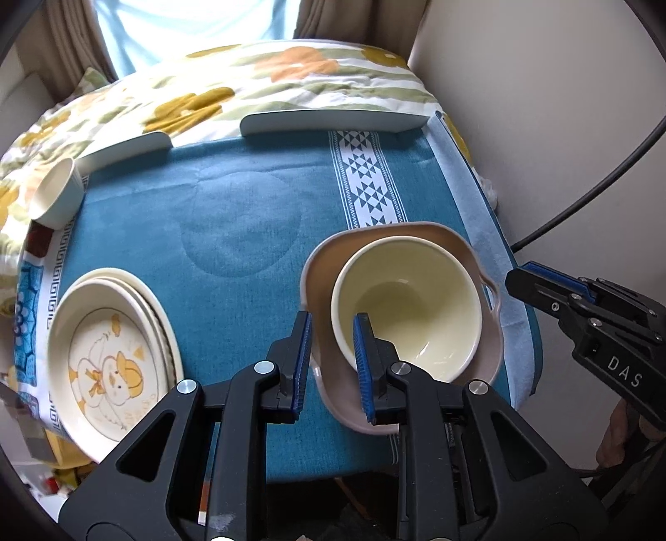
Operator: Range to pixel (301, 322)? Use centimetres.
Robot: Looking through the camera, pixel (301, 322) is about 10.4 cm away.
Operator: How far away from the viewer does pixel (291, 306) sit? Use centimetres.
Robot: The depth of pixel (291, 306) is 22.8 cm.
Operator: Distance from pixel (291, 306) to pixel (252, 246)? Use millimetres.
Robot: Measured point to point, pixel (252, 246) and pixel (291, 306) are 73 mm apart.
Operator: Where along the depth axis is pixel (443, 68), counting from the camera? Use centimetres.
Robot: Along the camera's viewing axis, pixel (443, 68) is 81.3 cm out.
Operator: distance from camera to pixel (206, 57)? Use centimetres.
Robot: Along the camera's viewing axis, pixel (206, 57) is 73.5 cm out.
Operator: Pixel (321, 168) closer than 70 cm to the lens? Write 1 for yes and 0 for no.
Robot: 1
